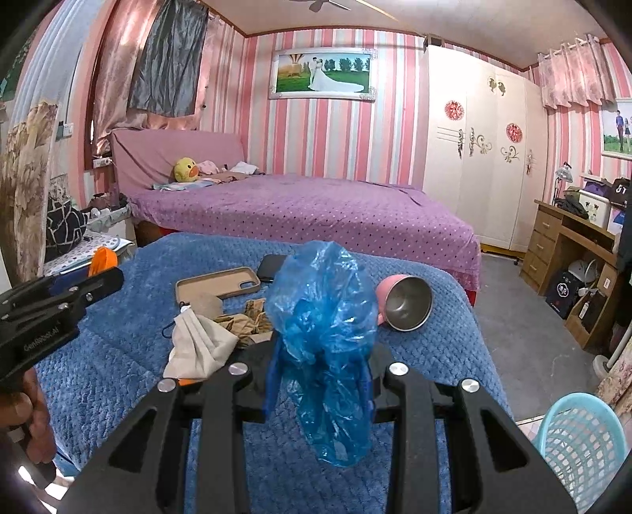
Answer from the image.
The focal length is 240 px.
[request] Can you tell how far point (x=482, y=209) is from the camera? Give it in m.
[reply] 2.03 m.
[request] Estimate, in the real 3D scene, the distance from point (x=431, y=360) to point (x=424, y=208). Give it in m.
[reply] 1.19 m.
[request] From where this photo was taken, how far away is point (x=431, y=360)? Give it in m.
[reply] 0.26 m.
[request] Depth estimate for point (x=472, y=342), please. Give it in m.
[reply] 0.29 m.
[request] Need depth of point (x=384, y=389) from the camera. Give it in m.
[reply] 0.07 m.
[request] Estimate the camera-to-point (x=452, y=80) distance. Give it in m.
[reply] 1.62 m.
